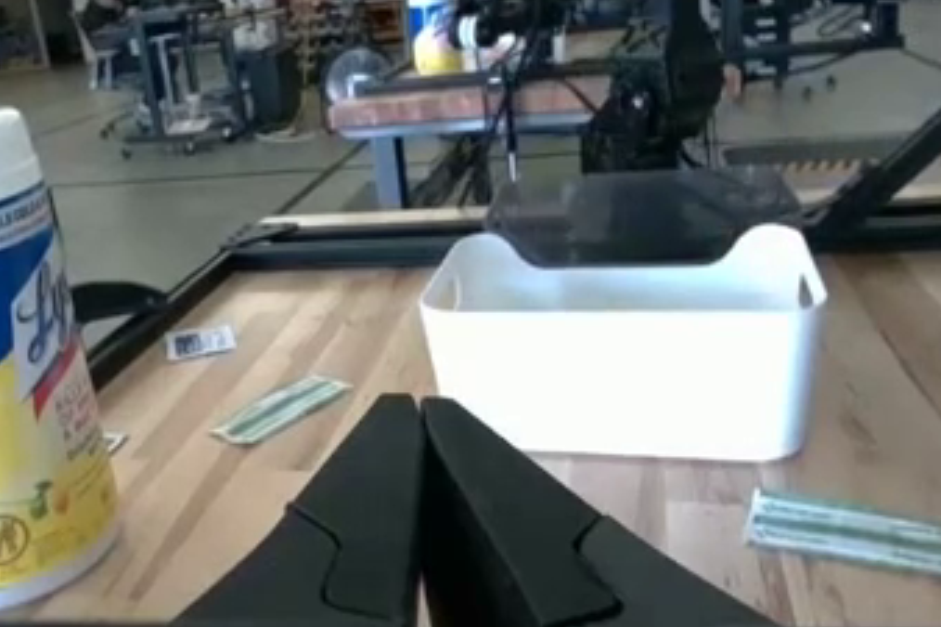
gap between jaw tips and the green-and-white strip packet at <797, 522>?
Answer:
0.338 metres
